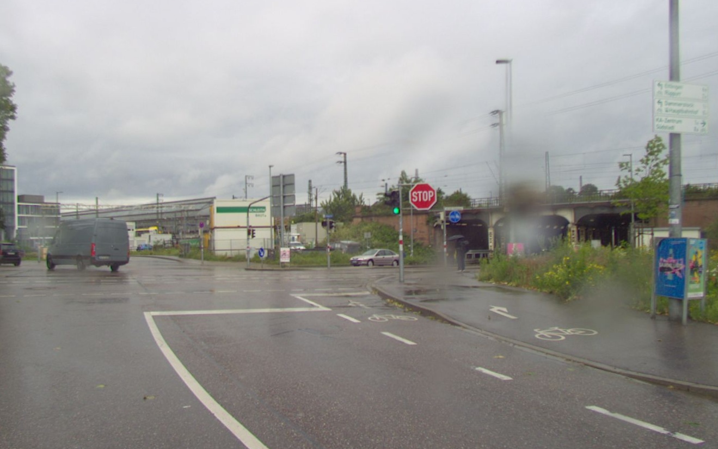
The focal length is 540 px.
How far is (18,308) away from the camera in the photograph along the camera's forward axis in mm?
10456

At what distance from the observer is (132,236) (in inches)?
1018

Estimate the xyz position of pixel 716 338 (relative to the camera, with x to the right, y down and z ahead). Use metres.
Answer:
(5.00, 1.56, 8.17)

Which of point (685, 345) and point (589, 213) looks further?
point (589, 213)

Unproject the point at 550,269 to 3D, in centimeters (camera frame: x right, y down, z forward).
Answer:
(458, 106, 1364)

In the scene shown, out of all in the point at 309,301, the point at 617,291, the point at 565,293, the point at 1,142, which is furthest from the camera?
the point at 1,142

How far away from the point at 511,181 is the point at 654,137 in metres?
6.03

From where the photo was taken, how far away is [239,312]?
10503 millimetres

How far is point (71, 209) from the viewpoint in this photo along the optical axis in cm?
5301

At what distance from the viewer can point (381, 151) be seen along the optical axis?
18.7m

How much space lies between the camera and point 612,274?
12.1 meters

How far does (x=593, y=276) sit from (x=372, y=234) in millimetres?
49760

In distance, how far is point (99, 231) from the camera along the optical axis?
24646 mm

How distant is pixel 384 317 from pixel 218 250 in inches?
1818

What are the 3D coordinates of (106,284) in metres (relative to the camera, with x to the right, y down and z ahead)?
(-12.04, 2.81, 24.78)

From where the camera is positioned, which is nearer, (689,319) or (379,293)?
(689,319)

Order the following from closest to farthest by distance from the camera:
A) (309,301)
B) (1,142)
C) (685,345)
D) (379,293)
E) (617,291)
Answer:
(685,345)
(617,291)
(309,301)
(379,293)
(1,142)

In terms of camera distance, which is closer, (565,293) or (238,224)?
(565,293)

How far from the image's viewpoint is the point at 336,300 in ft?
43.0

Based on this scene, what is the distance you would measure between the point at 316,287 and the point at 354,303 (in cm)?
433

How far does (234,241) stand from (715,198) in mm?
41736

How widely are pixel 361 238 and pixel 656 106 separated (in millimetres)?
53394

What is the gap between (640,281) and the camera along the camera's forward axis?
1195 cm
